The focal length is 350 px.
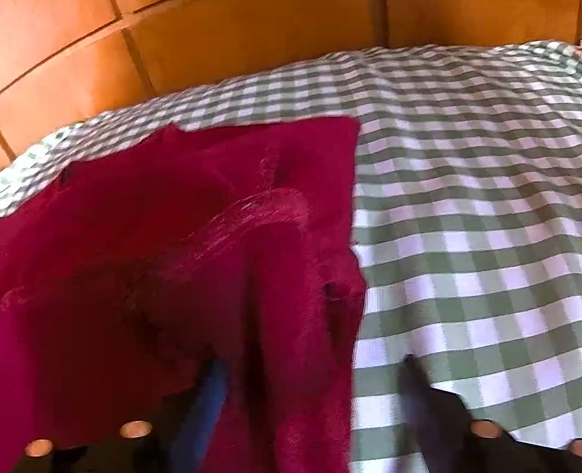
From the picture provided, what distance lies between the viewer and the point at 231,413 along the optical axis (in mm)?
127

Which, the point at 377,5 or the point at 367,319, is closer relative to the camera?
the point at 367,319

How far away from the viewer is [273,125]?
28.4 cm

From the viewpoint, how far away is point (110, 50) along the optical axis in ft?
1.54

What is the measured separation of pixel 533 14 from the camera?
0.41 m

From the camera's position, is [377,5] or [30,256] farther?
[377,5]

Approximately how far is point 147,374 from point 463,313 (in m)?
0.15

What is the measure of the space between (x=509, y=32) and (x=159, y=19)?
0.56 m

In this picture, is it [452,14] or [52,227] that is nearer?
[52,227]

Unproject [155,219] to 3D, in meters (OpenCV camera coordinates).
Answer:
(-0.094, -0.013, 0.231)

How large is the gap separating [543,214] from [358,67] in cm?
27.5

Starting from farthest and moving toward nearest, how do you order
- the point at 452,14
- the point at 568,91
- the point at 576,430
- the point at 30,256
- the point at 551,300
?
the point at 452,14, the point at 568,91, the point at 30,256, the point at 551,300, the point at 576,430

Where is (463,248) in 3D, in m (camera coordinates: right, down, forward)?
(0.097, 0.005, 0.182)

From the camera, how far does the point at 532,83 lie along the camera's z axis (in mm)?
329

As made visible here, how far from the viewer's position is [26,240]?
0.25 metres

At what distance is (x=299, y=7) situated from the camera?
1.468 feet

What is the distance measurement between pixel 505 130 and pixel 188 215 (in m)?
0.28

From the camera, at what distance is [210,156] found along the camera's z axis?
0.857 ft

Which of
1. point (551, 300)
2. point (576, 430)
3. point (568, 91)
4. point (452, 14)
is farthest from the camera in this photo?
point (452, 14)

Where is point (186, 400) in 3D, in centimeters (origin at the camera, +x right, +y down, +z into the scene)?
(-2.9, 4.3, 8.5)

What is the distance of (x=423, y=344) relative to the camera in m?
0.15

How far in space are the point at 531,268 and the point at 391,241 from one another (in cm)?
8.4

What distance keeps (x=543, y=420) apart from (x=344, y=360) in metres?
0.10
